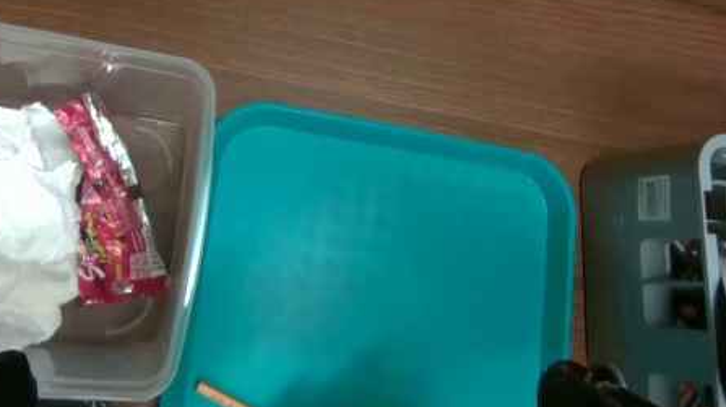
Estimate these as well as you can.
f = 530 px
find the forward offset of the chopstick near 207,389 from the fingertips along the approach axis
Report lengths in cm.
19.5 cm
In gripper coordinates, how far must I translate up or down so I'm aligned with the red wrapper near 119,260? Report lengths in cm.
down: 12.1 cm
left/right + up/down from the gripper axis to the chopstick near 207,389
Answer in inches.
left: 2.2 in, then down: 8.2 in
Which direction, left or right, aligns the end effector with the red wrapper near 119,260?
left
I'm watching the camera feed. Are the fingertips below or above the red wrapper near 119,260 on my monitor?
below
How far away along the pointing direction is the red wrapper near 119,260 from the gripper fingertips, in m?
0.224 m
